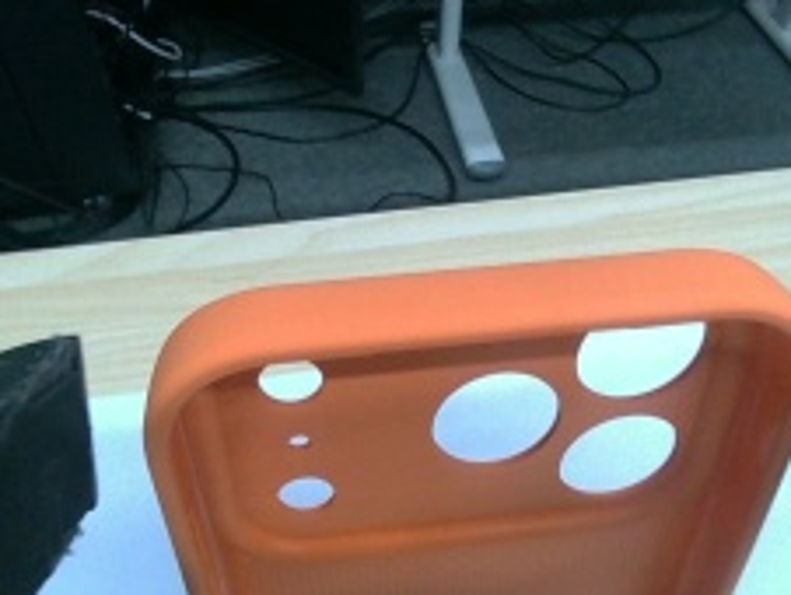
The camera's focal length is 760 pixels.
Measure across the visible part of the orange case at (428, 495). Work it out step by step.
Real span ≈ 6.8 cm
Opposite edges: (159, 495), (771, 495)
Span in the image = 771 - 159 = 612 px
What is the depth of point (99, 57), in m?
1.093
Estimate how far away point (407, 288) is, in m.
0.081
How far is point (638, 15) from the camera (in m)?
1.689
